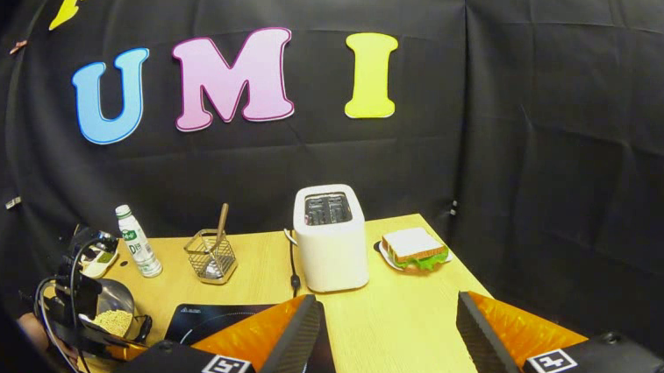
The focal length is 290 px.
Judging by depth only, is the spot at pixel x=268, y=322 nearer to the viewer than the sandwich at x=416, y=248? Return a boolean.
Answer:
True
From where this photo was taken, how far away is the spot at pixel x=442, y=116, in cm? Leave out the unit.
Answer:
97.0
Tell me the distance between the camera and the spot at pixel x=160, y=274. Measure in cm. Leave out the unit.
Answer:
60.8
Which is farther away in this picture, the spot at pixel x=462, y=146 or the spot at pixel x=524, y=364?
Answer:
spot at pixel x=462, y=146
distance from the spot at pixel x=462, y=146 to the sandwich at x=416, y=248, in cm? Leave out the unit.
Answer:
67.8
Am I right that the spot at pixel x=476, y=328 is closer to the camera than the spot at pixel x=606, y=96, or not? Return a boolean.
Answer:
True
